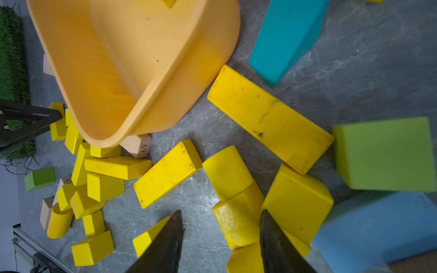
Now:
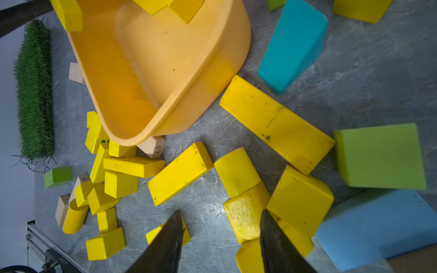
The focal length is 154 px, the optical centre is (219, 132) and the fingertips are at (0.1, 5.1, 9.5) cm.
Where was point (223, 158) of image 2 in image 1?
[213, 157]
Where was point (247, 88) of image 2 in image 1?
[237, 79]
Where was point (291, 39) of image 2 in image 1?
[285, 21]
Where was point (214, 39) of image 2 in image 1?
[193, 22]
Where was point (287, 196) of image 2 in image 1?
[283, 198]
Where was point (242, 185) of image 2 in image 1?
[234, 186]
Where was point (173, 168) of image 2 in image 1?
[160, 168]
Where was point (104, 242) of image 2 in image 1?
[90, 247]
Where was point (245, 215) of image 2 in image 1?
[237, 220]
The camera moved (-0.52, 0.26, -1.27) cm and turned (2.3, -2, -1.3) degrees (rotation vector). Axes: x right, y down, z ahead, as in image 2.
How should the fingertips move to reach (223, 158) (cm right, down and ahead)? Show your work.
Same point in image 1: (213, 157)
Lens distortion: small
Corrected for the turn = (213, 157) rotated by (-2.3, 2, 1.3) degrees = (218, 163)
Shift in x = 218 - 223 = -5 px, too small to triangulate
Estimated depth ≈ 12.5 cm
Right of the camera ≈ 0.3 cm
Down from the camera ≈ 1.9 cm
From the fingertips = (right, down, depth) - fingertips = (0.3, 1.9, 12.5) - (0.1, 5.1, 9.5) = (0.2, -3.2, 3.0) cm
Between the fingers? no
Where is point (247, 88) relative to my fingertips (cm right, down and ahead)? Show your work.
Same point in image 1: (237, 79)
Lens distortion: small
Corrected for the turn = (237, 79) rotated by (-2.3, 2, 1.3) degrees = (243, 86)
Shift in x = 243 - 247 = -4 px, too small to triangulate
Estimated depth ≈ 12.9 cm
Right of the camera ≈ 2.4 cm
Down from the camera ≈ -3.5 cm
From the fingertips = (right, down, depth) - fingertips = (2.4, -3.5, 12.9) - (0.1, 5.1, 9.5) = (2.3, -8.6, 3.4) cm
Between the fingers? no
